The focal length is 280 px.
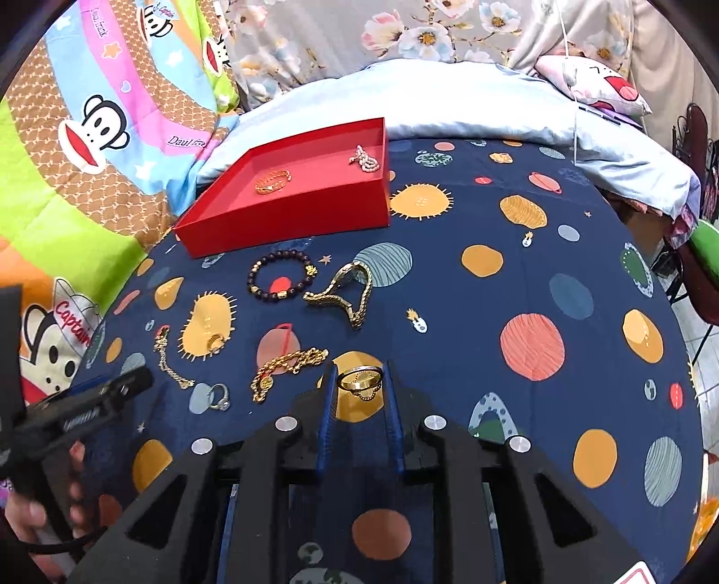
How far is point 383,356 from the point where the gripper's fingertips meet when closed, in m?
0.043

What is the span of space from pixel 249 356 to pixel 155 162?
0.576 meters

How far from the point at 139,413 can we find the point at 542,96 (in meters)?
1.083

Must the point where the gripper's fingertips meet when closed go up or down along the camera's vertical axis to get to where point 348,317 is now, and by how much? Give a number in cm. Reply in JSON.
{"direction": "up", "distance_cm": 2.6}

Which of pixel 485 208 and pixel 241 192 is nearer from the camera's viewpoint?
pixel 485 208

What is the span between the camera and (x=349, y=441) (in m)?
0.140

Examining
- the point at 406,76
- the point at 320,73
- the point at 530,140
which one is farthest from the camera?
the point at 320,73

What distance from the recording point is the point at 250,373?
181 millimetres

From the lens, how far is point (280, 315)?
0.208m

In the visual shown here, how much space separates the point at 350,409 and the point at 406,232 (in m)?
0.157

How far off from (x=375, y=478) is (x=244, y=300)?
17.8 cm

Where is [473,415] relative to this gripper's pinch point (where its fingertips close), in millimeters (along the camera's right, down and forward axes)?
(60, 25, 5)

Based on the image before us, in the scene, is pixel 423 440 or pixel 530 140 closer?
pixel 423 440

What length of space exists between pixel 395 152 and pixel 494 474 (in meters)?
0.406

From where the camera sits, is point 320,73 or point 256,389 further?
point 320,73

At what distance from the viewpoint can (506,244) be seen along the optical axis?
20.9 cm

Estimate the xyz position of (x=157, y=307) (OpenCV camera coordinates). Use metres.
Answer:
(-0.231, 0.006, 0.254)

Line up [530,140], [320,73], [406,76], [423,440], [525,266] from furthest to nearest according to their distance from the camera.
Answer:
[320,73] > [406,76] > [530,140] > [525,266] > [423,440]

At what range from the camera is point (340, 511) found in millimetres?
115

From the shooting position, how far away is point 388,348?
0.173 metres

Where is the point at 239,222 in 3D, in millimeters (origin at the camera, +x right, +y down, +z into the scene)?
(-121, -79, 250)

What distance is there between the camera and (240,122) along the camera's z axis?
2.361ft

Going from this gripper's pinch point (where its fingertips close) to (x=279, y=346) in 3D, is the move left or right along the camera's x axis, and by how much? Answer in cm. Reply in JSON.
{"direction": "left", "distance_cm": 5.9}

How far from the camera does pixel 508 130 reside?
0.341 metres

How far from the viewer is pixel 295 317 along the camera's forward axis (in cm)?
20.4

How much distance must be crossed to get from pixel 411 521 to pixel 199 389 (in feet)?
0.559

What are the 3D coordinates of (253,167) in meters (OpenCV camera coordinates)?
(-0.189, -0.236, 0.420)
